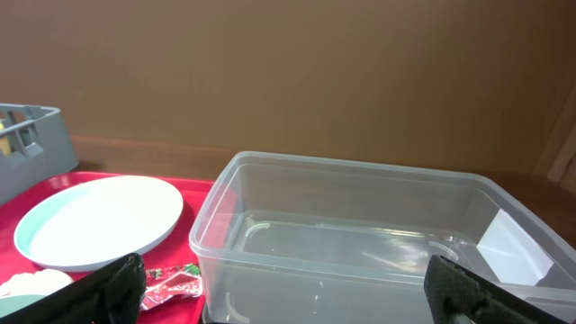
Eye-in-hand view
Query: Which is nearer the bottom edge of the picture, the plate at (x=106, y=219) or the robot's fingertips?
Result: the robot's fingertips
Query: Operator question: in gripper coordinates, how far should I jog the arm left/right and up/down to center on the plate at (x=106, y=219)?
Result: left by 9.3 inches, down by 6.2 inches
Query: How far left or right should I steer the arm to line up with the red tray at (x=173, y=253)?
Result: left by 5.2 inches
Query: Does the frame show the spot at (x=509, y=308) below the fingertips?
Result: yes
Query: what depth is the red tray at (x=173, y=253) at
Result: 13.5 inches
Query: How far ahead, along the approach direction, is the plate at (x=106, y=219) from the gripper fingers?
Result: 9.5 inches
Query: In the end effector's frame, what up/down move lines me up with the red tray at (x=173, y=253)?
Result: down by 6.7 inches
